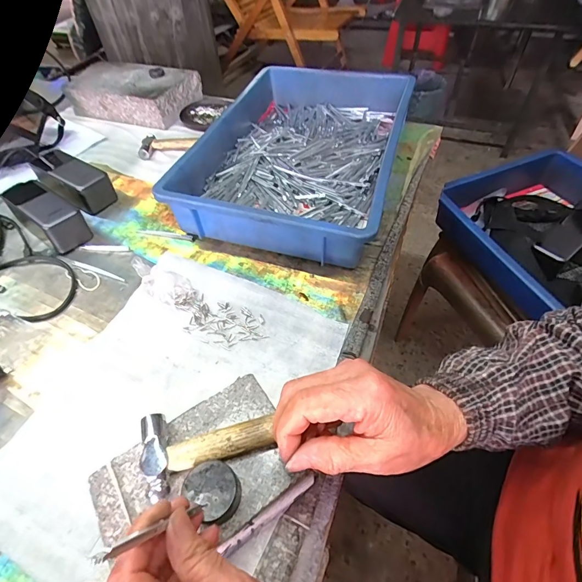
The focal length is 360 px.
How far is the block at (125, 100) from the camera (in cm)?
79.2
